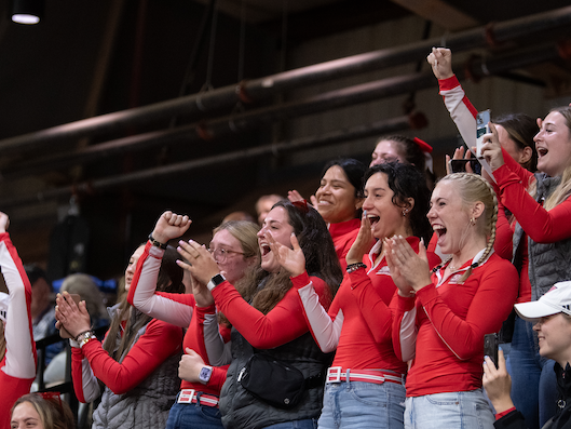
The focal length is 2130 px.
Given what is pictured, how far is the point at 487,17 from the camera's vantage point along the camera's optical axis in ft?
55.2

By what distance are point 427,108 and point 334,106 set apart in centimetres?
413

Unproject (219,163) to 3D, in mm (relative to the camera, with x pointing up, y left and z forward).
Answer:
(529, 686, 22235)

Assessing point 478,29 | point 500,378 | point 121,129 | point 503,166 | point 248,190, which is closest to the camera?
point 500,378

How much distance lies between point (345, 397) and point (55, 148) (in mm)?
17161

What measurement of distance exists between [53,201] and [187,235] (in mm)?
4432

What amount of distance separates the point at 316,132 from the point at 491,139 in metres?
18.6

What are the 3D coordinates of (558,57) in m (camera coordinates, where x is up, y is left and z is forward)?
(1.25, -2.18, 17.02)

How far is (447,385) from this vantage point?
20.4 ft

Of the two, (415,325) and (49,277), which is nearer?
(415,325)

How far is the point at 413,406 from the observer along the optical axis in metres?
6.28

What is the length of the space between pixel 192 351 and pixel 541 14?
776cm

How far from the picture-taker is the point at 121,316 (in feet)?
28.4

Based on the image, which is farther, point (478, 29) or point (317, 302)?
point (478, 29)

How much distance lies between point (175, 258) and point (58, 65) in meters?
14.2

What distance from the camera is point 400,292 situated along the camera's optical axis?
660cm

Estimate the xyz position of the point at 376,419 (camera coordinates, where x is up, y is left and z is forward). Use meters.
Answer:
(-0.63, -0.28, 6.58)

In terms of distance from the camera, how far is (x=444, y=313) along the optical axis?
6.16 meters

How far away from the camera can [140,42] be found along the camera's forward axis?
924 inches

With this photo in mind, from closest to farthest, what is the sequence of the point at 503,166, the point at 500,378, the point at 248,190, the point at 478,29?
the point at 500,378 < the point at 503,166 < the point at 478,29 < the point at 248,190

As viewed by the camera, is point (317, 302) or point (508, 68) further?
point (508, 68)

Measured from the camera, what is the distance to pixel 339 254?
841 centimetres

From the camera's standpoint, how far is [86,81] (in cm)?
2304
